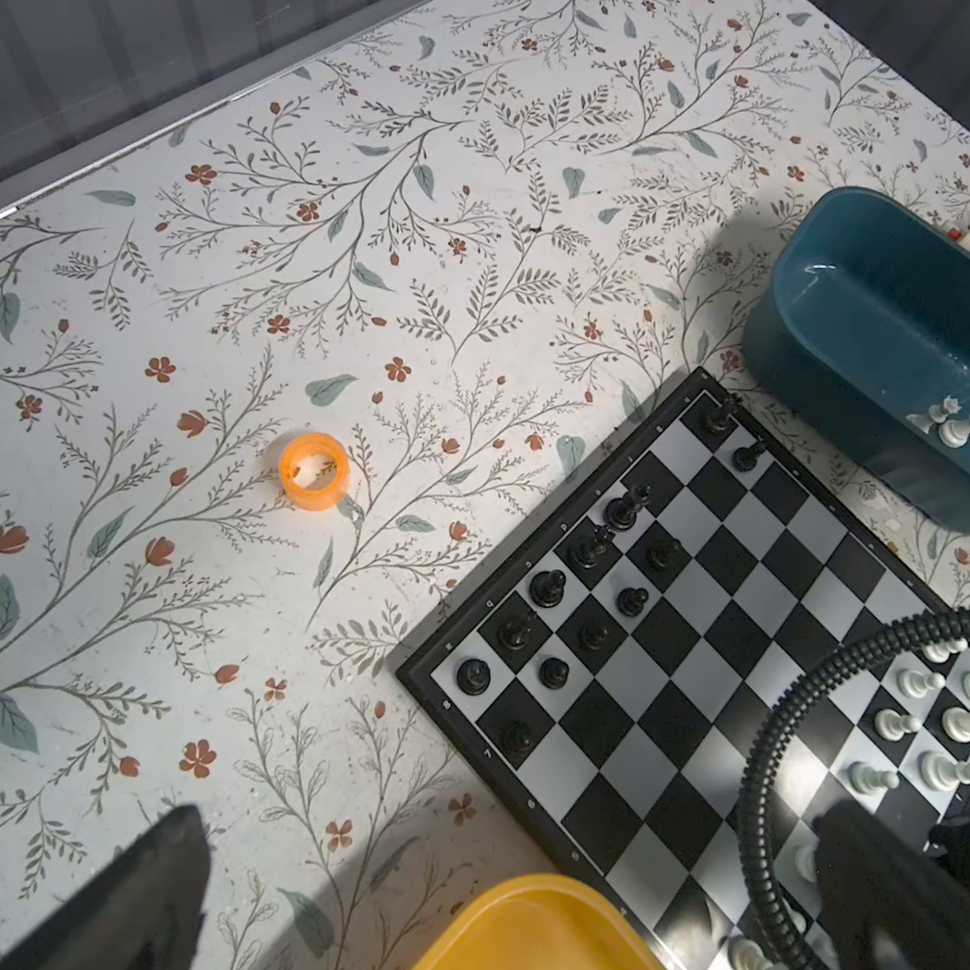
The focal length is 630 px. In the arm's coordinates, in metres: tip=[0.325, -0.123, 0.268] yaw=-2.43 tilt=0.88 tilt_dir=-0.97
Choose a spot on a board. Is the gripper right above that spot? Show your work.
Board: at (731, 618)
Going straight down, the gripper lands at: (438, 793)
Offset right in the picture ≈ 0.169 m
Offset up in the picture ≈ 0.088 m
Picture right, in the arm's axes = (cos(yaw), sin(yaw)) = (cos(-2.43), sin(-2.43)) = (-0.757, -0.653)
Picture up, in the arm's axes = (-sin(yaw), cos(yaw)) = (0.653, -0.757)
Move = offset right × picture right + offset up × picture up = 0.169 × (-0.757, -0.653) + 0.088 × (0.653, -0.757) = (-0.070, -0.177) m
Goal = tip + move = (0.325, -0.123) + (-0.070, -0.177) = (0.255, -0.300) m
Length of the move = √((-0.070)² + (-0.177)²) = 0.190 m
Lined up (within 0.02 m)? 0.190 ≥ 0.02, so no
